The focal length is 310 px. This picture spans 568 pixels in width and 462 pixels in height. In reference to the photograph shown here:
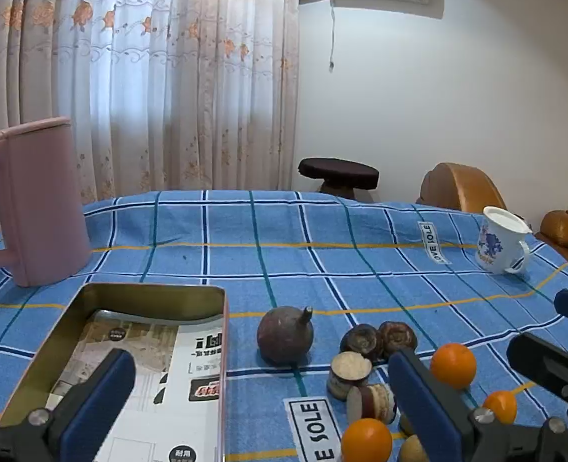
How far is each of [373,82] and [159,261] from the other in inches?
98.81

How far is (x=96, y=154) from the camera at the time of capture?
38.66 inches

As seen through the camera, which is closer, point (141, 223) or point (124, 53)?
point (141, 223)

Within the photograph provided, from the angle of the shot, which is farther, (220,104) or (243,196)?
(220,104)

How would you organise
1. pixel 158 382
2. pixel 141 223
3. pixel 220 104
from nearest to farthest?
pixel 158 382 < pixel 141 223 < pixel 220 104

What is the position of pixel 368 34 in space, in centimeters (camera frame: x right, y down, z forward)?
(74.2, -169.2, 215.7)

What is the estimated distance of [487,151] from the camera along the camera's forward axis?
2.15 meters

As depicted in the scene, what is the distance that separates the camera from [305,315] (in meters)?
0.24

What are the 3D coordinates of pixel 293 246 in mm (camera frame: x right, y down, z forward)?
(14, 24, 460)

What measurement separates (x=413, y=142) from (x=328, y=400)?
8.452 feet

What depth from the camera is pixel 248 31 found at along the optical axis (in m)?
1.66

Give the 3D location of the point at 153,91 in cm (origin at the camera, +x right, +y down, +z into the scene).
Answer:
(-55.2, -62.9, 115.9)

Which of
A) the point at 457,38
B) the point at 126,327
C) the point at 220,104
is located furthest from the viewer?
the point at 457,38

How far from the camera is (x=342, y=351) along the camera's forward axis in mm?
261

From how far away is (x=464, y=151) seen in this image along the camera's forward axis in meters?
2.23

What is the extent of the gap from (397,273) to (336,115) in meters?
2.36

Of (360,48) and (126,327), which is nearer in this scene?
(126,327)

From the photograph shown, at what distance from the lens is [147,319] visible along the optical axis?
0.28 meters

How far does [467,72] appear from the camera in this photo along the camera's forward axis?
1980 millimetres

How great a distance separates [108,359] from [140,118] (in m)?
1.28

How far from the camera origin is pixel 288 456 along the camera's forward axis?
0.541 feet

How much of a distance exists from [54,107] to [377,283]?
106.3 cm

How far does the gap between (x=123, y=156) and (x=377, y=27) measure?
7.469 ft
